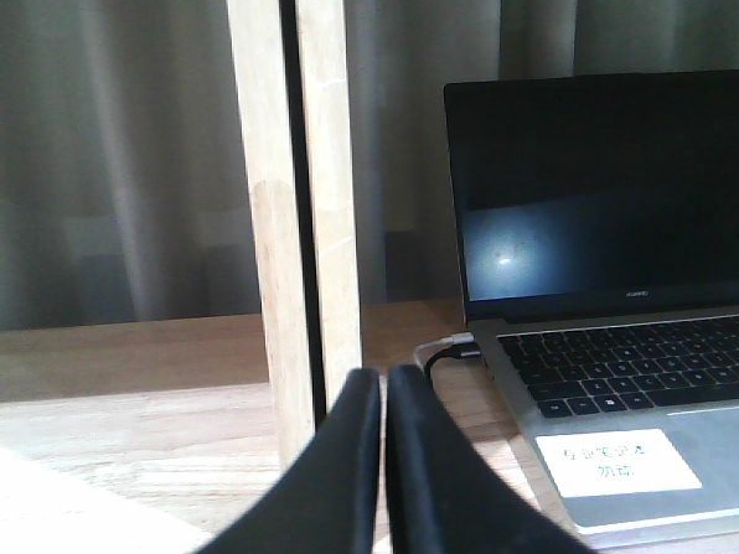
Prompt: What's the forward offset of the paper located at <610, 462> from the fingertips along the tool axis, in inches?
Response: roughly 7.4 in

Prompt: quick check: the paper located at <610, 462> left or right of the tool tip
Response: right

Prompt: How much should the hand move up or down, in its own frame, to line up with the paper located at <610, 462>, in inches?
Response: down: 6.9 in

